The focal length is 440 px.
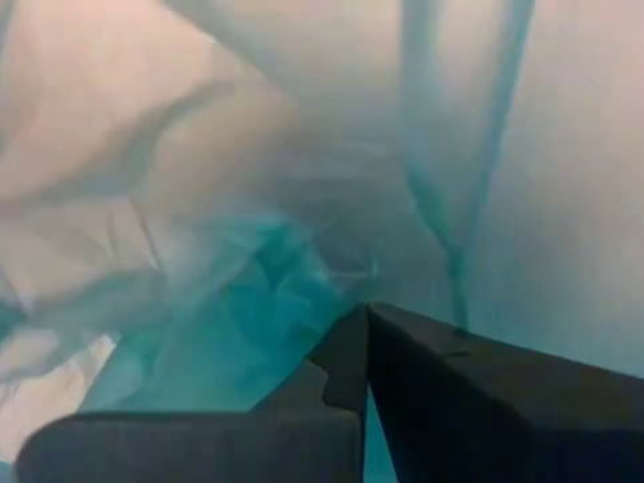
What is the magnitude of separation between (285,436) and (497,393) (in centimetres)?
2.9

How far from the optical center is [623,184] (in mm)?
174

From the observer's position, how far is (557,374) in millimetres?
58

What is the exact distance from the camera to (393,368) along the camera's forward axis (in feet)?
0.23

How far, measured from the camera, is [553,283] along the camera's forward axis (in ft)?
0.60

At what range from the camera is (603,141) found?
0.562 feet

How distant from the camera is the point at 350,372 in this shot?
2.75 inches

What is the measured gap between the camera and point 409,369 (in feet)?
0.23

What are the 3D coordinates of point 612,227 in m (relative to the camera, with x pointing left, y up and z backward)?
(-0.119, 0.006, -0.176)

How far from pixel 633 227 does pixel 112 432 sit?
20.2 cm

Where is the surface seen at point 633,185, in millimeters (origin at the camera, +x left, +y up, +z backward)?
(-126, 22, -174)

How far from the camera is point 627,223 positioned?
175 mm

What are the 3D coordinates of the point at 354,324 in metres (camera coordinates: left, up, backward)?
(-0.007, -0.017, -0.091)

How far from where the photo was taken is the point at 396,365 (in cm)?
7.2

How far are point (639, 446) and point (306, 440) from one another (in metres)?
0.03
